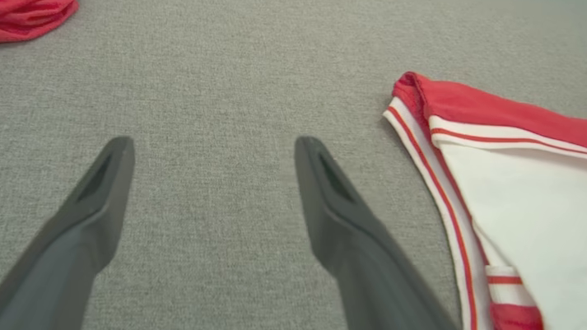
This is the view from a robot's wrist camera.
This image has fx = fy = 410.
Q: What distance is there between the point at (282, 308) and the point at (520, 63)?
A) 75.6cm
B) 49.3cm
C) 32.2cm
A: C
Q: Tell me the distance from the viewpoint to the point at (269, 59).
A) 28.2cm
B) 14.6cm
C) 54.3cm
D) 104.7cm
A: A
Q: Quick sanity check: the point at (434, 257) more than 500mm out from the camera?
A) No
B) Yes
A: A
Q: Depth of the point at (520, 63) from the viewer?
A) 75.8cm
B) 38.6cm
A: B
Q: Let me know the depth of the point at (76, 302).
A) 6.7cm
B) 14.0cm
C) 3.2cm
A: A
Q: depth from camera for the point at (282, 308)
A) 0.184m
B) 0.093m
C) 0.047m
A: A
